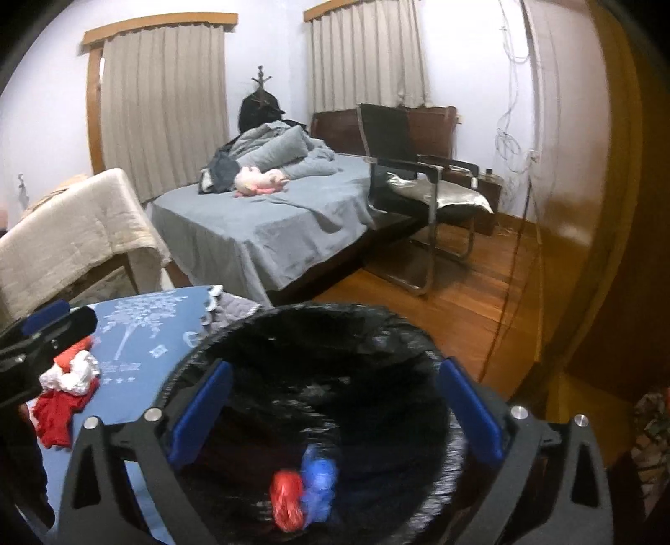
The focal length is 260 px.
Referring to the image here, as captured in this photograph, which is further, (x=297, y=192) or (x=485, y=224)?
(x=485, y=224)

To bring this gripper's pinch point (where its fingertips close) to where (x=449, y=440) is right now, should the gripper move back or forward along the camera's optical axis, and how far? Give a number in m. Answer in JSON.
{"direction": "forward", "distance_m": 0.049}

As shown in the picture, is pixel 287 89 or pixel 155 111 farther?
pixel 287 89

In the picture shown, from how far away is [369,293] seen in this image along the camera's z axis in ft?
4.241

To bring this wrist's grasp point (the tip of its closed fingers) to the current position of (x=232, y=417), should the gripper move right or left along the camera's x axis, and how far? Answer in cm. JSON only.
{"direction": "left", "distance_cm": 14.4}

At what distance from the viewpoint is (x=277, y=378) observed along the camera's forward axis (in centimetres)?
38.0

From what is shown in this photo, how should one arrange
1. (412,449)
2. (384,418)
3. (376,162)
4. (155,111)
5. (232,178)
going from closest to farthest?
(412,449)
(384,418)
(376,162)
(232,178)
(155,111)

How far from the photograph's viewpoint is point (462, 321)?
1083 mm

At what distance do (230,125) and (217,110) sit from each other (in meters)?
0.304

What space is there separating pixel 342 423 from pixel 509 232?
237.3 centimetres

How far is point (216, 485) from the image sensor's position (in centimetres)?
21.2

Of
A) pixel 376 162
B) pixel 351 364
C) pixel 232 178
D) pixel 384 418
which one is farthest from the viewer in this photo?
pixel 232 178

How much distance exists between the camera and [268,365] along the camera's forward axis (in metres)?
0.369

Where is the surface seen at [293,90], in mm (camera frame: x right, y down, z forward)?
(-573, -2669, 2747)

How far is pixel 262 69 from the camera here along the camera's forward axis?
2296 mm

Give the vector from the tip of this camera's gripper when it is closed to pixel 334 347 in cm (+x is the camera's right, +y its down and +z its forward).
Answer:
(-0.2, 5.1, 23.0)

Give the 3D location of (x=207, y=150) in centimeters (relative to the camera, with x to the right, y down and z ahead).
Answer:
(-146.4, -154.9, 239.2)

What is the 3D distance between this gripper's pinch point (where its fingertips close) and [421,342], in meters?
0.180

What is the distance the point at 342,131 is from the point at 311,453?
10.155ft

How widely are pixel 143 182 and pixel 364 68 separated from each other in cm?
261.1

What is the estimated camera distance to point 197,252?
124.3 centimetres

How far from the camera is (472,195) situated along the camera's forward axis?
1059 mm

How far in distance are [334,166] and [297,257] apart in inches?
37.80

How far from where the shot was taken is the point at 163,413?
6.3cm

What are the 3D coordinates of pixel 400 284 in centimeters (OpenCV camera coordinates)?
(33.9, -1.0, 131.1)

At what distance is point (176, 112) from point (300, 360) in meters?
2.965
